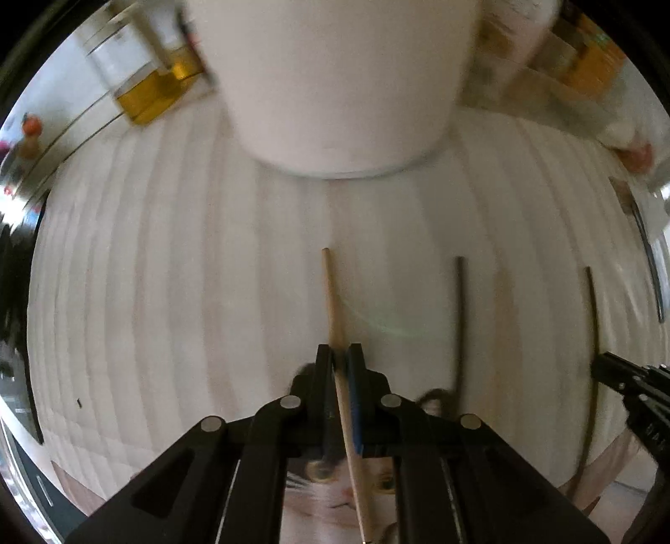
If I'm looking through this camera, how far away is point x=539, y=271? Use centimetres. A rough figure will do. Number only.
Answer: 13
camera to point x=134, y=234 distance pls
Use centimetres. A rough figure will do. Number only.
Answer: 15
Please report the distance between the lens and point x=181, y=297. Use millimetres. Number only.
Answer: 137
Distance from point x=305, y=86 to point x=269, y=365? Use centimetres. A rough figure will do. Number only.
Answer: 13
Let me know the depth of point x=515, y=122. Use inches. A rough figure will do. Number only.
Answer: 6
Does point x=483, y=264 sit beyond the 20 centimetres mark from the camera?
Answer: nope
